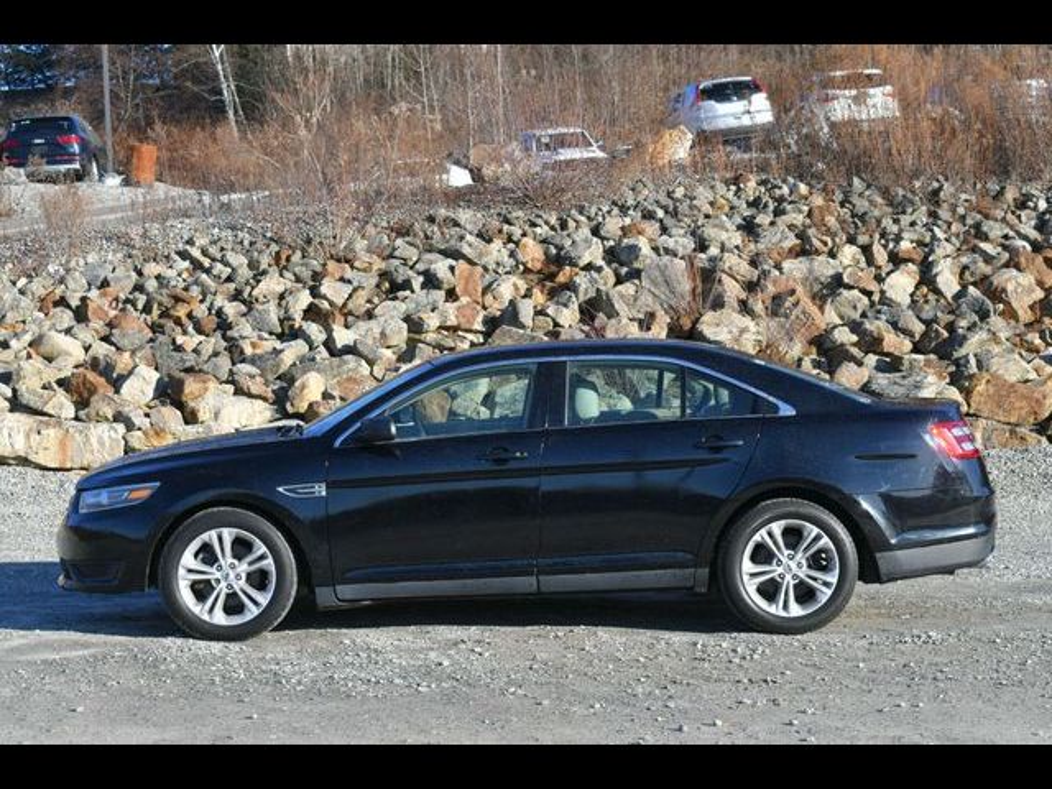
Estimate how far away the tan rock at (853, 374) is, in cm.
1643.8
